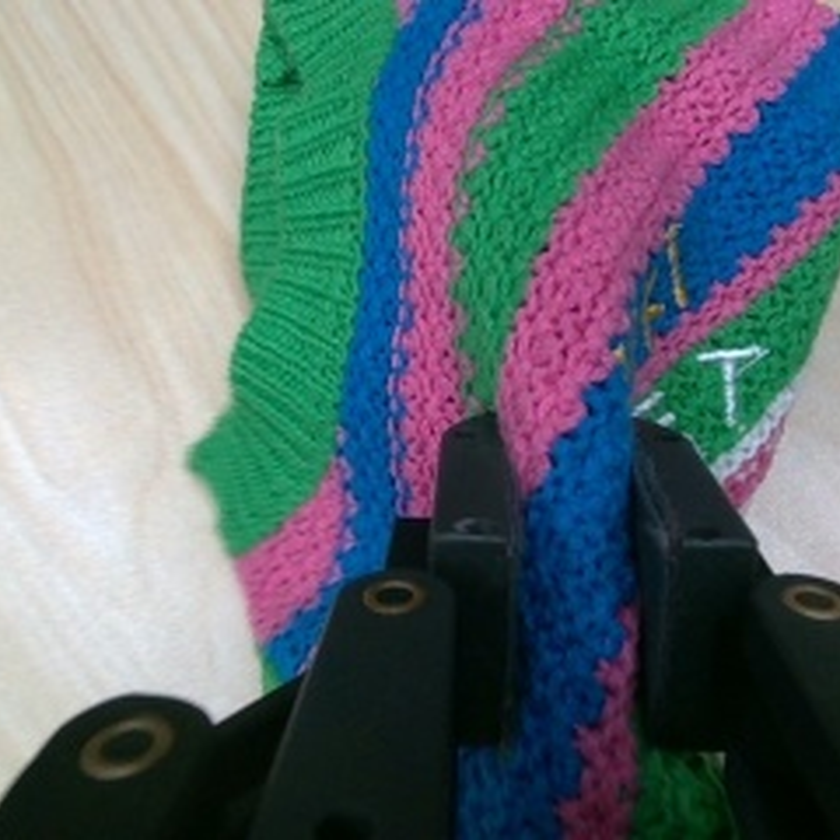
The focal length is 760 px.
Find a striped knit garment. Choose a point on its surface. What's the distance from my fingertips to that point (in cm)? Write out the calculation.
Where the fingertips would meet: at (542, 464), depth ≈ 11.2 cm
Striped knit garment: at (551, 208), depth ≈ 10.0 cm
Forward = object depth - fingertip depth = 10.0 - 11.2 = -1.2 cm
Right of the fingertips ≈ 0.0 cm
Down from the fingertips ≈ -3.4 cm
Straight-line distance = √(forward² + right² + down²) = √((-1.2)² + 0.0² + (-3.4)²) = 3.6 cm
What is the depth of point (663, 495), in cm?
8.0
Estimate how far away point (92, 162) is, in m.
0.172
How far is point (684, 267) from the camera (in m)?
0.116
